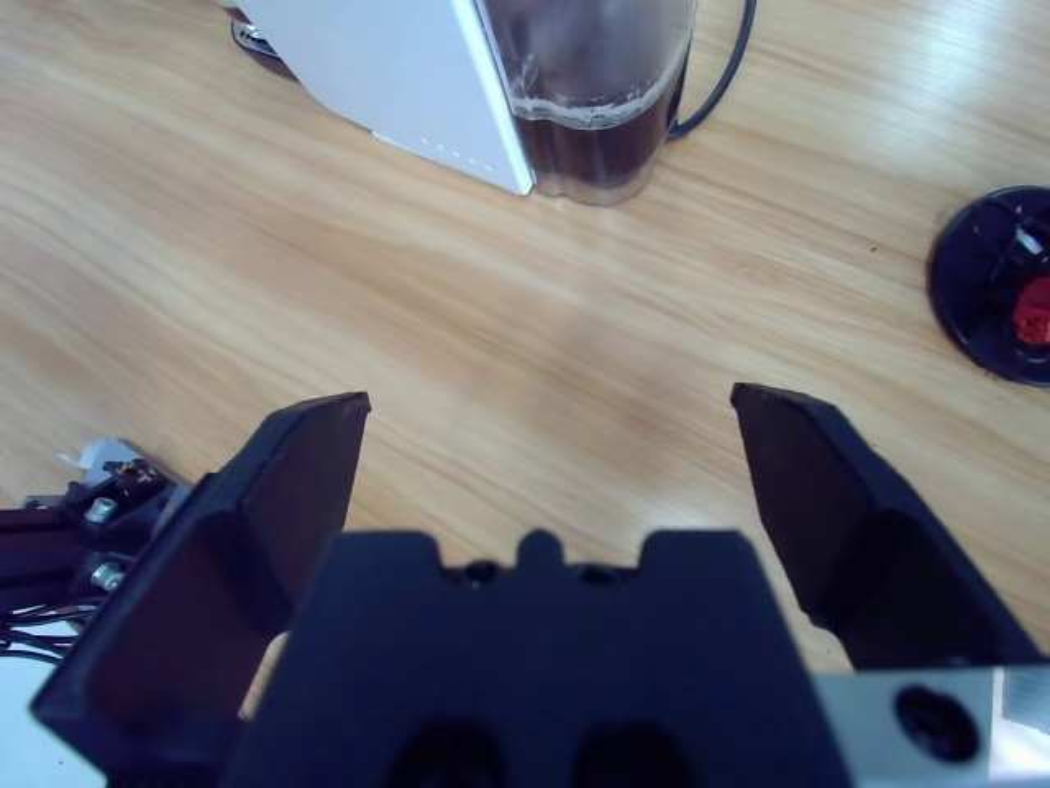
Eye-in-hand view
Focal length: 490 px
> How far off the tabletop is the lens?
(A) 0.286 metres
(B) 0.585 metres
(A)
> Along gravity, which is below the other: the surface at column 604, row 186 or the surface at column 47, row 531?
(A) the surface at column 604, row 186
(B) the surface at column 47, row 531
(A)
